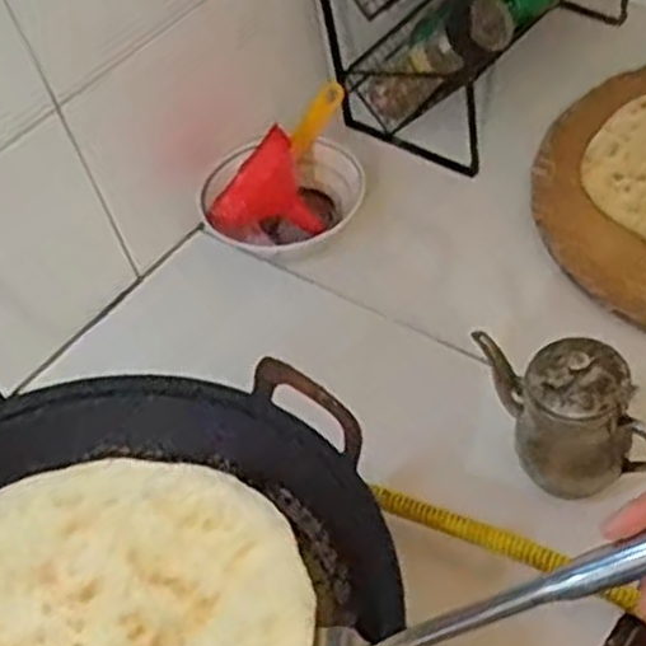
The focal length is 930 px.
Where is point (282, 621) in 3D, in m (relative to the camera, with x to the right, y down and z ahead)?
(-0.023, 0.173, 0.529)

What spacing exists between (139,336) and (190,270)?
0.084 meters

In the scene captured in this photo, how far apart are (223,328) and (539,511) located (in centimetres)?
34.6

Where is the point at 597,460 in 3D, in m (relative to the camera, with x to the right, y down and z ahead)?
(0.218, 0.109, 0.710)

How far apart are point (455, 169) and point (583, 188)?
150 millimetres

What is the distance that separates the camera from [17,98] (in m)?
0.829

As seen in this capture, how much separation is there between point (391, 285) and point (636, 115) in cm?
34.3

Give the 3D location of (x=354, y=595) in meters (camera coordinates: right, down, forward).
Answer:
(0.019, 0.165, 0.549)

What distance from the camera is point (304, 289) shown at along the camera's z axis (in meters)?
0.954

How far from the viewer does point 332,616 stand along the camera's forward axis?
55.7 cm

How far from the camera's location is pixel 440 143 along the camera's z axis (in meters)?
1.046

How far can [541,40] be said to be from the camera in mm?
1162

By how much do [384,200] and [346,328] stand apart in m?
0.186

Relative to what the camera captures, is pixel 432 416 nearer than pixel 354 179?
Yes

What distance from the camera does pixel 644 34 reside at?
117.3 cm

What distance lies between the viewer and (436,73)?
1.000 m

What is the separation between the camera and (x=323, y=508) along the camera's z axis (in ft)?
1.941

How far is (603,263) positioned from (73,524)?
55.5 cm

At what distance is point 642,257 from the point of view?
0.896m
